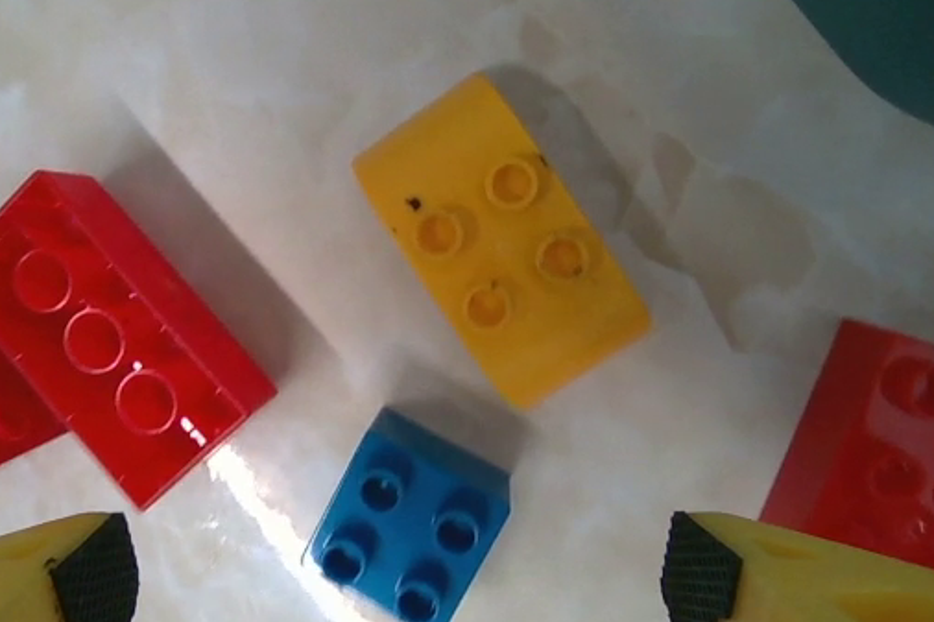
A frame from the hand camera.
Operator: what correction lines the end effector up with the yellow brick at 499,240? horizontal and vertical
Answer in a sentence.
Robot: The gripper is lined up with the yellow brick at 499,240 once it moves 1.8 centimetres right and 2.0 centimetres up.
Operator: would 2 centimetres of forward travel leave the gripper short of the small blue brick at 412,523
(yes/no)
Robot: Yes.
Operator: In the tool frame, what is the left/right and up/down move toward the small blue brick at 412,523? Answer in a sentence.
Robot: To line the gripper up with the small blue brick at 412,523 in its own frame, it should move 0.2 centimetres right and 3.1 centimetres down.
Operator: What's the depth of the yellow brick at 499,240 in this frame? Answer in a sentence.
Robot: The range from the camera to the yellow brick at 499,240 is 13.4 centimetres.
